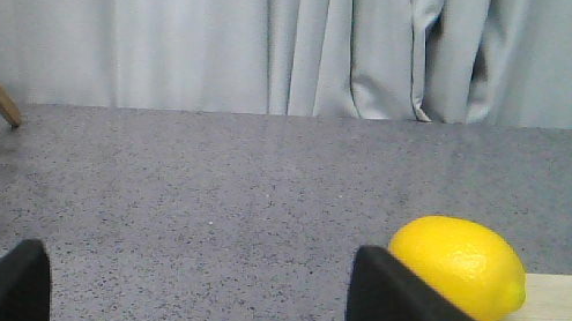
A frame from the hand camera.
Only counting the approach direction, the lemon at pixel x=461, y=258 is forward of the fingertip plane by 20.0 cm.
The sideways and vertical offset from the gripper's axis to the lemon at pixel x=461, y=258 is 16.1 cm right and 13.0 cm down.
